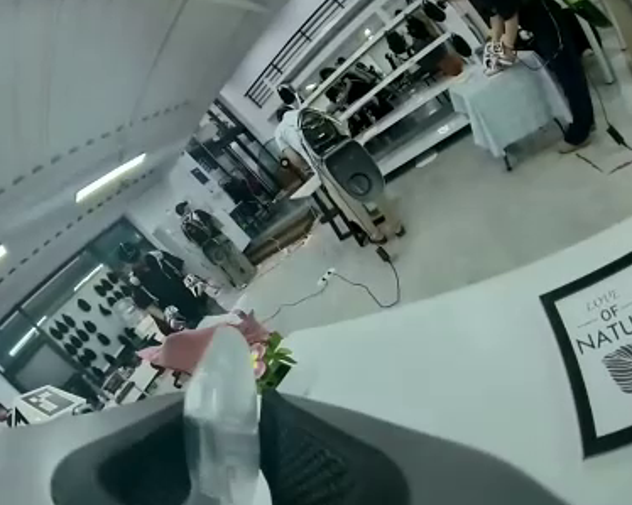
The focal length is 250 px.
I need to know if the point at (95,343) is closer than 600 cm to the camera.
Yes.
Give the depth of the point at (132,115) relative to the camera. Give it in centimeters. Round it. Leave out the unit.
250
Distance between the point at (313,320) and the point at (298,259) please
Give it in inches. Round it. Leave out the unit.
57
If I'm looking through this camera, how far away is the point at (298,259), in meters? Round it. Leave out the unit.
3.52
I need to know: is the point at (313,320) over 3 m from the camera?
No.
